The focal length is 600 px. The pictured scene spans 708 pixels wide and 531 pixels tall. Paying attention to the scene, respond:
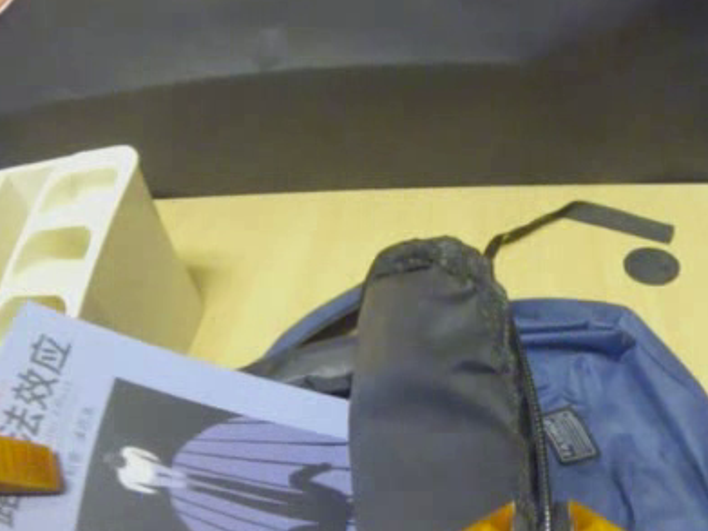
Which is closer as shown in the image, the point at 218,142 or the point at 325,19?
the point at 325,19

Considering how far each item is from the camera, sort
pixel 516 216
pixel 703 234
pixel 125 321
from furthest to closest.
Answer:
pixel 516 216
pixel 703 234
pixel 125 321

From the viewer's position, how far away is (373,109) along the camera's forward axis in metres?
0.629

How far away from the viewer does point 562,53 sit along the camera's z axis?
521mm

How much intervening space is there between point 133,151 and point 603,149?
1.597 ft

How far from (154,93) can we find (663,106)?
58.3 cm

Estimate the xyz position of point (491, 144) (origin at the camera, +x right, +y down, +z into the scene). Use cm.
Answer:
(14.6, -15.4, 63.4)

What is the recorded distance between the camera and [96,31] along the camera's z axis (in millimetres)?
649

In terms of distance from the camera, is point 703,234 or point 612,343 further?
point 703,234

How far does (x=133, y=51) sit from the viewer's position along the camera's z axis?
653 millimetres

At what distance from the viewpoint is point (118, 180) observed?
1.621 ft

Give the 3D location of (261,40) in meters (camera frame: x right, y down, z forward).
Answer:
(-0.113, -0.269, 0.600)

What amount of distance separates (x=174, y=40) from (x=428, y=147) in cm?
33.4

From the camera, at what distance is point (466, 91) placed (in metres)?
0.583

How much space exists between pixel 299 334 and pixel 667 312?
0.341 m

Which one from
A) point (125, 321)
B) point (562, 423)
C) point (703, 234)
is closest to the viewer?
point (562, 423)

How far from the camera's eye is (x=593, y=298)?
0.524 metres

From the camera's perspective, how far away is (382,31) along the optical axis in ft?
1.822

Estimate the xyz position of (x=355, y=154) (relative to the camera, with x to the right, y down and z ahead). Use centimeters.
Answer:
(-0.2, -14.5, 68.8)

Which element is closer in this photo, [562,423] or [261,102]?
[562,423]

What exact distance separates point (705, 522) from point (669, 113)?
466mm

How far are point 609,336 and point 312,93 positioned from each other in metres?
0.421

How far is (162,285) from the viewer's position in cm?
55.6
